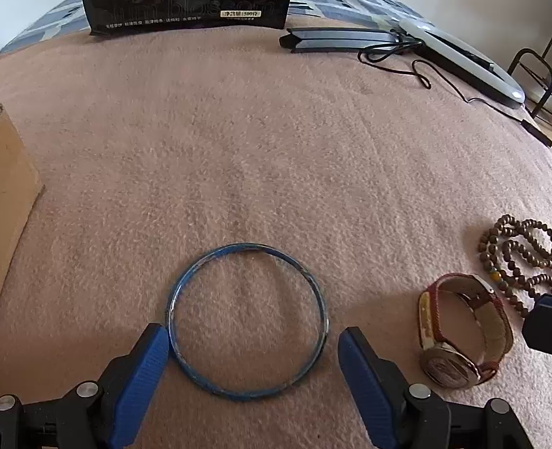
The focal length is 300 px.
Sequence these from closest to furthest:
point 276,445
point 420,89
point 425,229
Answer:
point 276,445 → point 425,229 → point 420,89

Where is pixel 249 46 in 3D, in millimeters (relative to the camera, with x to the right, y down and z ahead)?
(-23, -180, 267)

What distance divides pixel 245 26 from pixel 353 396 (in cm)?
36.2

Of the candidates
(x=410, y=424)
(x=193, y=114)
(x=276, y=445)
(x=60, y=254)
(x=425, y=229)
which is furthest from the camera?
(x=193, y=114)

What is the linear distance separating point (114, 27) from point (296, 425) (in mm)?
390

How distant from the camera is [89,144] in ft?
0.549

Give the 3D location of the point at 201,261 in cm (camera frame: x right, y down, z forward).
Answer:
(-3.4, 1.7, 13.3)

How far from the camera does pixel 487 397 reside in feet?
0.372

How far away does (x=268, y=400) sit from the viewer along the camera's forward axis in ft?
0.346

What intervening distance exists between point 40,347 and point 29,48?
40.6cm

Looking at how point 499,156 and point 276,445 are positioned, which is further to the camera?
point 499,156

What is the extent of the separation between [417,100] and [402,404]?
0.916 ft

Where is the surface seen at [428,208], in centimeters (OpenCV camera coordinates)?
(9.9, -1.2, 17.7)

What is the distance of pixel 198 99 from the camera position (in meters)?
0.204

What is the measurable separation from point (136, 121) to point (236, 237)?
4.56 inches

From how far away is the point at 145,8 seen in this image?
246mm

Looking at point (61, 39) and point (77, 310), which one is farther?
point (61, 39)

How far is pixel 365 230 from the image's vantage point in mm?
159

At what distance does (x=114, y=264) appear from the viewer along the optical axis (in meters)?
0.127

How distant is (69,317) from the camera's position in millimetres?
109

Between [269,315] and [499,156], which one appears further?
[499,156]

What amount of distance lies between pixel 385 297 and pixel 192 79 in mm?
210

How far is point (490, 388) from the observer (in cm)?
11.6
